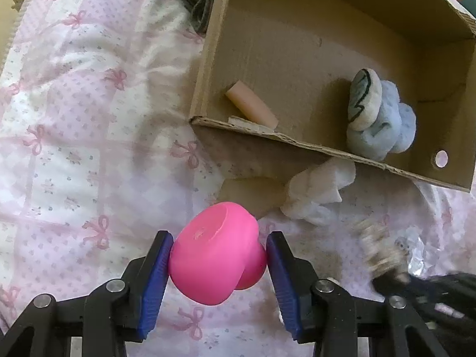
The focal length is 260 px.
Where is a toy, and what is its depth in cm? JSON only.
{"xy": [218, 256], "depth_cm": 8.9}
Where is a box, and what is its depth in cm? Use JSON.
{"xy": [330, 11], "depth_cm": 21.8}
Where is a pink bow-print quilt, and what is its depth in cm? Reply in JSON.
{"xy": [64, 119], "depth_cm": 17.0}
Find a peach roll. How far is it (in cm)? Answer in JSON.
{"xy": [251, 103], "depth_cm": 20.6}
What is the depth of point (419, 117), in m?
0.25
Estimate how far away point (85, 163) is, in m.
0.17
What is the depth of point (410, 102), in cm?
24.8
